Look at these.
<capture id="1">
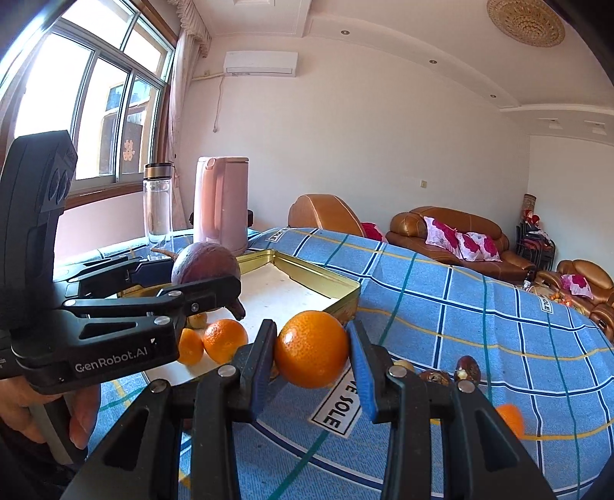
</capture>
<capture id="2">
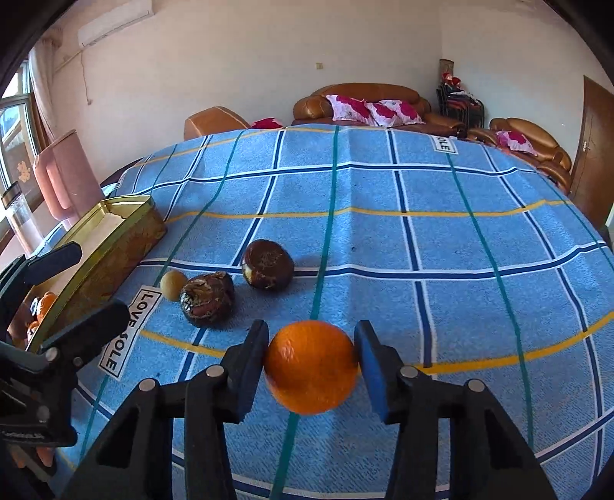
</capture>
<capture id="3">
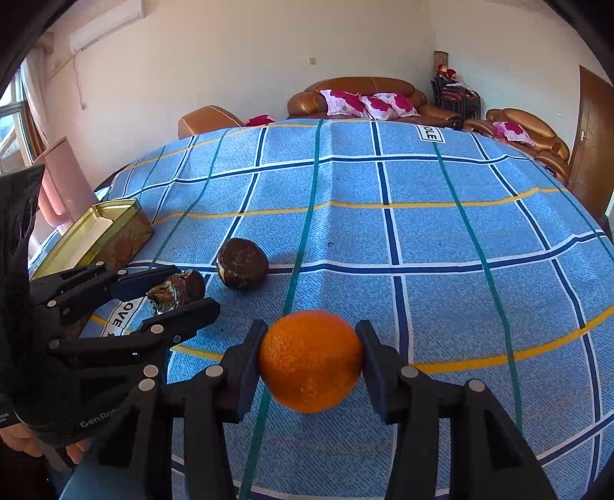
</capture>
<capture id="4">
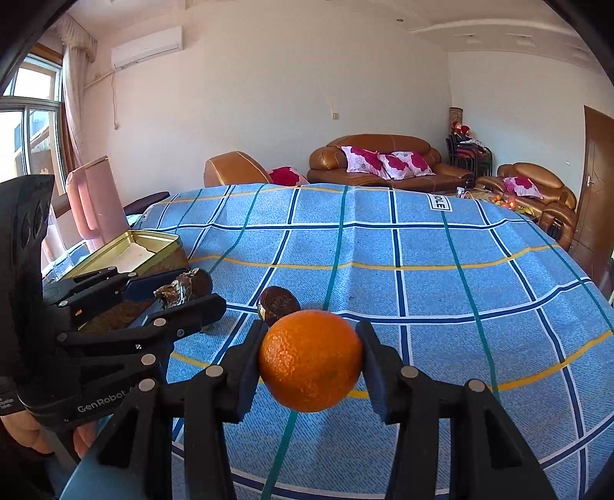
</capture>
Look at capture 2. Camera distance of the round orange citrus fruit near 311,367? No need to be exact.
approx. 0.1 m
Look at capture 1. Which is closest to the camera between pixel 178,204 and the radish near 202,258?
the radish near 202,258
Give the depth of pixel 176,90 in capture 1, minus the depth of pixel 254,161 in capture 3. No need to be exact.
1.2 m
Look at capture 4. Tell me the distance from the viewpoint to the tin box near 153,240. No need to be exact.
approx. 0.3 m
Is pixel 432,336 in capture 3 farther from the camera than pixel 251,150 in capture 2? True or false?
false
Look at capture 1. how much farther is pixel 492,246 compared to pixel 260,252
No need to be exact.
approx. 1.9 m
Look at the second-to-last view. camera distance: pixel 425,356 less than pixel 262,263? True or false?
true
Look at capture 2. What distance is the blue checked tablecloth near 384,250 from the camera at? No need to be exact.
approx. 0.2 m
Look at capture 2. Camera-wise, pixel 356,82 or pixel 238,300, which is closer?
pixel 238,300
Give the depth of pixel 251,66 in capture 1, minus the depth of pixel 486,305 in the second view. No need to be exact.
1.6 m
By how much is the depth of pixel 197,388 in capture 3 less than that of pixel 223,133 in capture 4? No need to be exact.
2.0 m
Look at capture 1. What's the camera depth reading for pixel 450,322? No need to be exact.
approx. 0.3 m
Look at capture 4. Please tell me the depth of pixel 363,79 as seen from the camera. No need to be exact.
approx. 2.3 m
